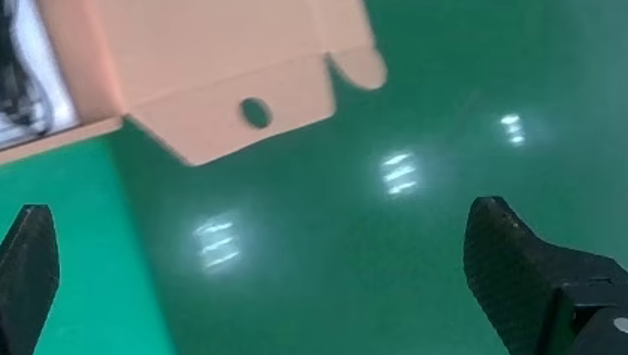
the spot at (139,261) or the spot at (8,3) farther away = spot at (139,261)
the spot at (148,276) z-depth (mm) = 467
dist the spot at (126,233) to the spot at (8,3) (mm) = 175
